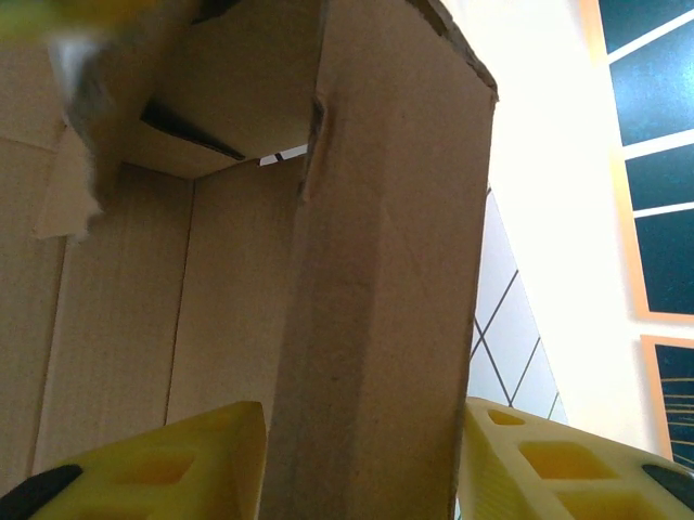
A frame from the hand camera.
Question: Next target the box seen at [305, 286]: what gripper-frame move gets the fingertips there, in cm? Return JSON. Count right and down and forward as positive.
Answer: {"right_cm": -0.8, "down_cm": -4.3, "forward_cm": -1.7}

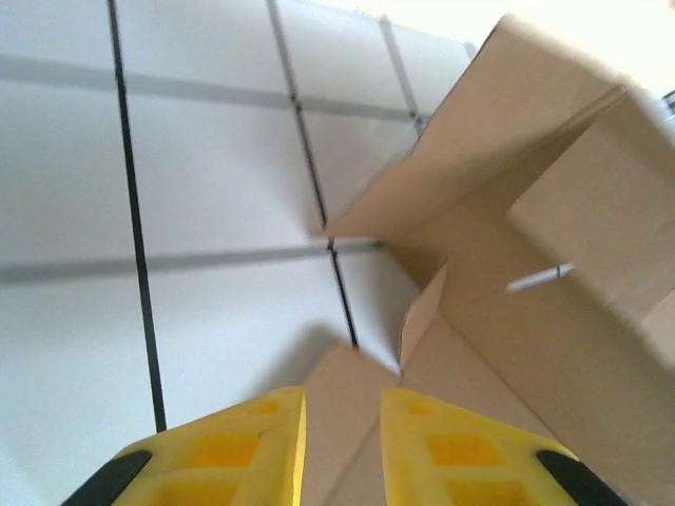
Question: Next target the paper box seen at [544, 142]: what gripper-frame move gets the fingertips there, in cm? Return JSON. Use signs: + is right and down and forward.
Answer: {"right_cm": 7.8, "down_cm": -4.0, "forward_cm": 9.3}

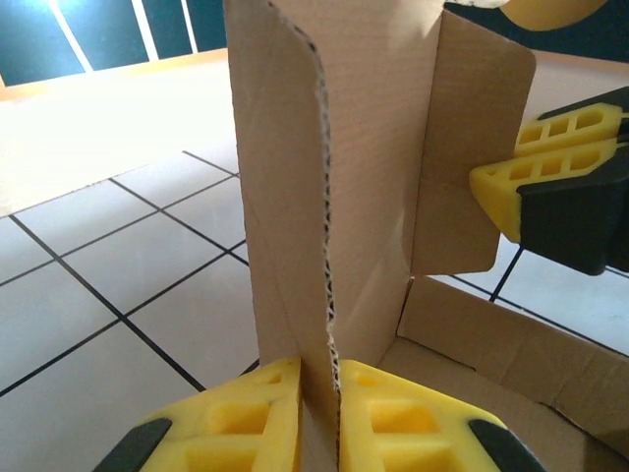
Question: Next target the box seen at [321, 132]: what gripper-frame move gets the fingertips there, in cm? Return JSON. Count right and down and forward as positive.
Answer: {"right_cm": 0.0, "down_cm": -6.0, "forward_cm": -0.8}

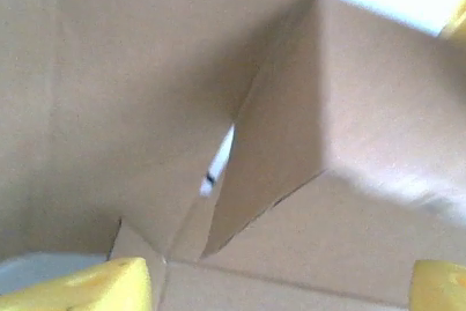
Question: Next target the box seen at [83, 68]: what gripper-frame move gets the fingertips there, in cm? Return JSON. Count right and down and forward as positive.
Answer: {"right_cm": -4.7, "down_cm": -3.4, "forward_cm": 3.4}

